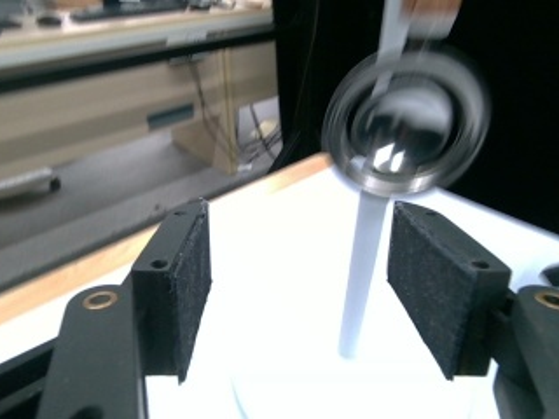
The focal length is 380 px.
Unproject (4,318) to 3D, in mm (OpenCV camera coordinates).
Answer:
(-306, 122, 403)

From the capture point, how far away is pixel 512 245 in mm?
494

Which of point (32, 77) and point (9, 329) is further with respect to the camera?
point (32, 77)

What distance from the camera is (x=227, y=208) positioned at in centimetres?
56.5

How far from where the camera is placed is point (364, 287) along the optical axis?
11.67 inches

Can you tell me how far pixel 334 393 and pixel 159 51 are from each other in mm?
1035

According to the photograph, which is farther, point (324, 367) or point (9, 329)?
point (9, 329)

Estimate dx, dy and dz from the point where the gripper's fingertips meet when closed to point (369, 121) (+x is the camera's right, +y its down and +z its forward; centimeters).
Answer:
(4.8, -5.9, 10.9)

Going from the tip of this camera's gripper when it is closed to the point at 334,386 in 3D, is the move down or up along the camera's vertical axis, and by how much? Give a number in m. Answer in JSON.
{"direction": "down", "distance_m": 0.146}

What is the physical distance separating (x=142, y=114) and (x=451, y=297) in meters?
1.529

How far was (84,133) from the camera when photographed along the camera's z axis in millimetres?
1331

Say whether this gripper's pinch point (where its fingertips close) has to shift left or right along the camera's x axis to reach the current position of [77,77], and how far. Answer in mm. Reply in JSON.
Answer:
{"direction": "left", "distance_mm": 524}

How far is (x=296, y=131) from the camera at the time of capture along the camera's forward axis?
142.2cm

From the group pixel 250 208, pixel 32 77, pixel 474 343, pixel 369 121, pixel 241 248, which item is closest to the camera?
pixel 474 343

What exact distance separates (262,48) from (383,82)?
63.38 inches

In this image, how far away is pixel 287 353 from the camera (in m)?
0.353

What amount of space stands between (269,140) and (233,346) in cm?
170.2

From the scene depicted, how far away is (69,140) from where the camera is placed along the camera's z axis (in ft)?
4.276

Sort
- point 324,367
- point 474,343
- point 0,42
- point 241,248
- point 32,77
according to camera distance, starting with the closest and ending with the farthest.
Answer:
point 474,343 < point 324,367 < point 241,248 < point 32,77 < point 0,42

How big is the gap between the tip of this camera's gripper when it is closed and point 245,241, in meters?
0.392

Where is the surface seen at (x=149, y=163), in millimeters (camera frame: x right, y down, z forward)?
(-688, -245, 1970)

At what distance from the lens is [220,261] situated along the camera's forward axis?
468 mm

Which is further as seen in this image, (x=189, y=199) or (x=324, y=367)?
(x=189, y=199)

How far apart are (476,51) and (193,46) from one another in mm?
764

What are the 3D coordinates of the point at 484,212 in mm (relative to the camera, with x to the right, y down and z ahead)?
(294, 4, 557)

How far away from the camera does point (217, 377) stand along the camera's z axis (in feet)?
1.109

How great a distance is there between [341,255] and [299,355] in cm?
15.9
